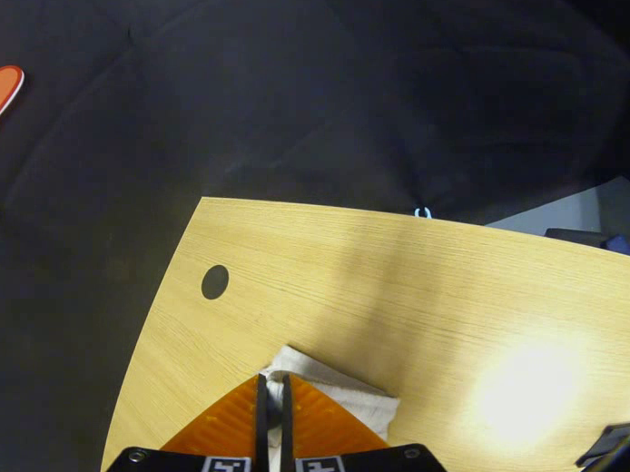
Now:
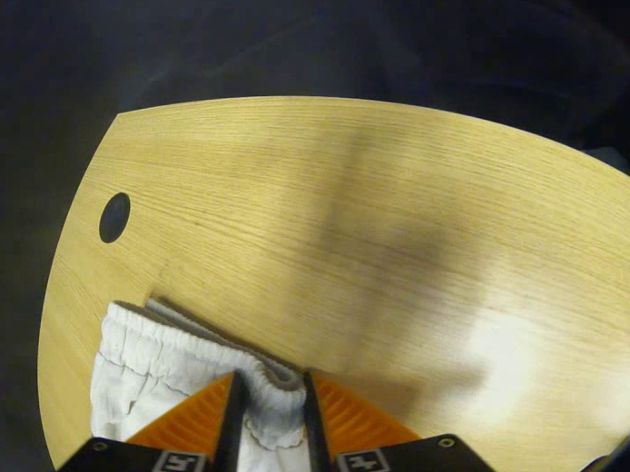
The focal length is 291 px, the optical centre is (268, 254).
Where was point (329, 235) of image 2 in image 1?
[362, 298]
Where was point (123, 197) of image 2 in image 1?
[222, 268]
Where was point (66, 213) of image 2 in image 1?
[163, 273]
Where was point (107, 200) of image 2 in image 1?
[207, 269]
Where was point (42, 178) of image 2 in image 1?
[144, 244]
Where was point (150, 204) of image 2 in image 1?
[245, 275]
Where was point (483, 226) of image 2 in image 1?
[443, 289]
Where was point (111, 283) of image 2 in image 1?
[213, 326]
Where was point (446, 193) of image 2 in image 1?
[423, 273]
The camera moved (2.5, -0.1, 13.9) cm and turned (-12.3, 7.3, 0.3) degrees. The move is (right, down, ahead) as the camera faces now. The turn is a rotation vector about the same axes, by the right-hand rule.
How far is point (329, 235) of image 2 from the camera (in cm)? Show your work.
In image 1: (362, 298)
Lens distortion: too large to triangulate
Estimated depth ≈ 15.2 cm
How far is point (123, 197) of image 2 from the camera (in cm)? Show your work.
In image 1: (222, 268)
Lens distortion: too large to triangulate
Estimated depth ≈ 26.3 cm
